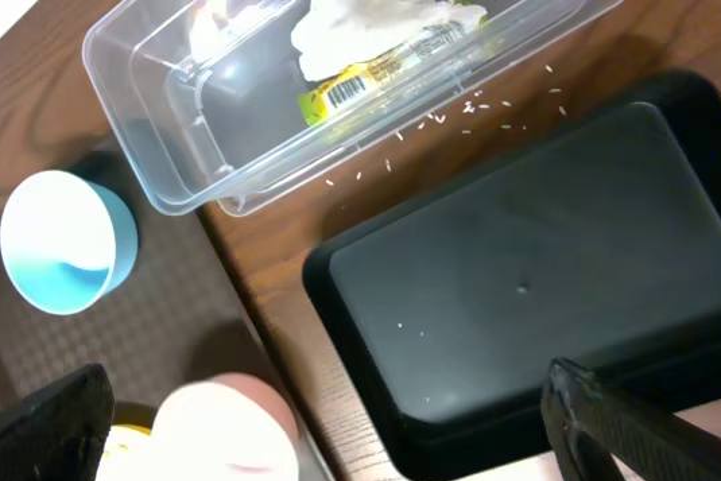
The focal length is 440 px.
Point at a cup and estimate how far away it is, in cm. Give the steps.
Location: (69, 237)
Endpoints: (9, 276), (119, 199)
Apparent size = sqrt((119 - 9)^2 + (276 - 199)^2) = 134 px
Actual size ≈ 11.6 cm
Distance from the camera = focal length * actual size / apparent size = 440 * 11.6 / 134 = 38.1 cm
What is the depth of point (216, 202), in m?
0.370
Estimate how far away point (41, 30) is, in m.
0.405
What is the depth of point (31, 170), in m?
0.422
